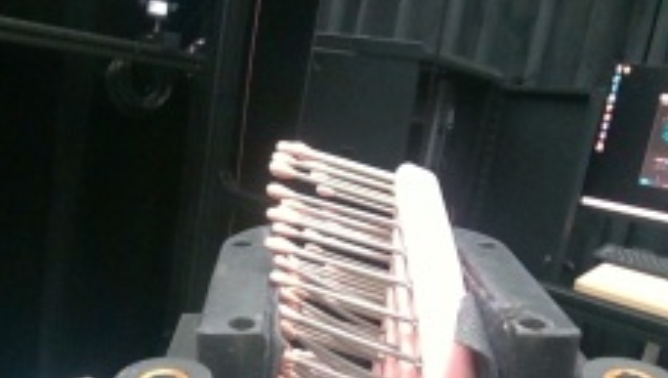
When you look at this picture and think about how far things are from the camera, which would you say is nearer, the surface at (288, 33) or the surface at (572, 45)?
1) the surface at (572, 45)
2) the surface at (288, 33)
2
Please tell me the depth of the surface at (605, 218) as seen from the camera.
1) 2.4 m
2) 1.6 m
2
how far away is the surface at (376, 145) from the surface at (288, 33)
1) 0.3 m
2) 0.2 m
1
Determine the distance from the surface at (605, 218) to the surface at (77, 373).
1) 0.7 m
2) 5.3 m
3) 1.3 m
4) 2.6 m
3
